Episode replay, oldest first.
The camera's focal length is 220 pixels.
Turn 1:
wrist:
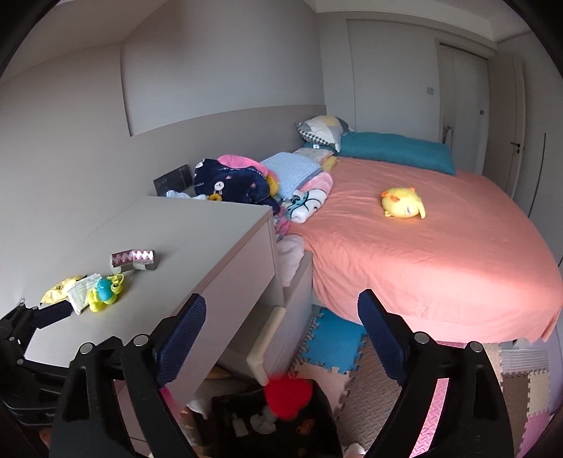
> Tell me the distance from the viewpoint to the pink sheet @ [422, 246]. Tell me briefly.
Somewhere near 27.7 inches.
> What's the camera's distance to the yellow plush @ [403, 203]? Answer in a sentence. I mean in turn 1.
It's roughly 33.1 inches from the lens.
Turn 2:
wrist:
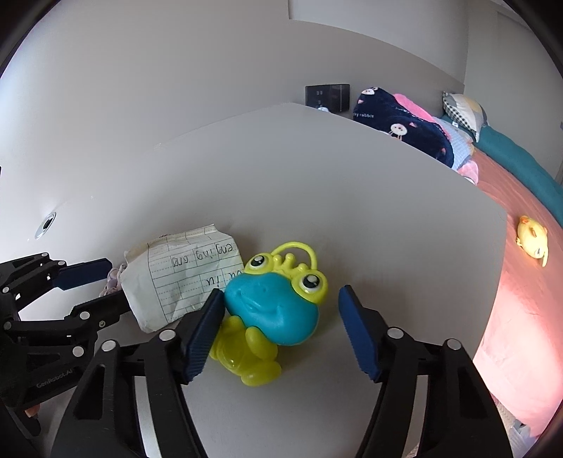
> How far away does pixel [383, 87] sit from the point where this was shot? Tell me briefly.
Estimated at 23.4 inches.
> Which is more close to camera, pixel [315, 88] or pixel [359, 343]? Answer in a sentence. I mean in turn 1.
Pixel [359, 343] is the nearer one.
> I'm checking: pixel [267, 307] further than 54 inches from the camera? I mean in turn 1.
no
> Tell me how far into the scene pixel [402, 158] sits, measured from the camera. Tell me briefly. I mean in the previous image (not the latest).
61.0 inches from the camera.
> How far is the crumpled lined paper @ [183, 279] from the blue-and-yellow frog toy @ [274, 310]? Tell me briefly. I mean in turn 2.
Straight line: 2.3 inches.
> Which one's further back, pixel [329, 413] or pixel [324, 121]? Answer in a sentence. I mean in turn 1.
Pixel [324, 121], it's more distant.
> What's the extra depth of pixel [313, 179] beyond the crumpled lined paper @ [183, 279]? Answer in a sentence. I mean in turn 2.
The gap is 3.9 inches.
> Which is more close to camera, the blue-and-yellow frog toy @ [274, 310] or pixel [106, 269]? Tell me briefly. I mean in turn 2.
The blue-and-yellow frog toy @ [274, 310], I think.
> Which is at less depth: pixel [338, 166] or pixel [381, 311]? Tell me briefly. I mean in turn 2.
Closer: pixel [381, 311]
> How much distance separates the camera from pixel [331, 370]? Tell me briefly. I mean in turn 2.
Maybe 4.0 inches.
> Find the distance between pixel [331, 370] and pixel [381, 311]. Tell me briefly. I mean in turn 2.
~2.0 inches
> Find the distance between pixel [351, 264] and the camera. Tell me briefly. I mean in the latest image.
Roughly 5.8 inches.
